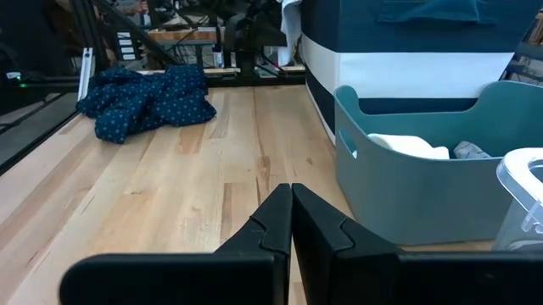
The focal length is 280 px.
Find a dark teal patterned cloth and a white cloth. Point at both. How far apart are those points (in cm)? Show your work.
Dark teal patterned cloth: at (134, 102), depth ~ 47.3 cm
White cloth: at (291, 22), depth ~ 49.1 cm
Gap in the image plane ~ 30.8 cm
Depth gap = 49.1 - 47.3 = 1.8 cm
Straight-line distance = sqrt(gap in the image plane**2 + depth gap**2) = sqrt(30.8**2 + 1.8**2) = 30.9 cm
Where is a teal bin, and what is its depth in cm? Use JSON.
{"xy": [425, 202], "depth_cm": 23.7}
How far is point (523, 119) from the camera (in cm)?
36.4
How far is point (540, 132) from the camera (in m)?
0.349
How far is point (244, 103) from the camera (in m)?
0.617
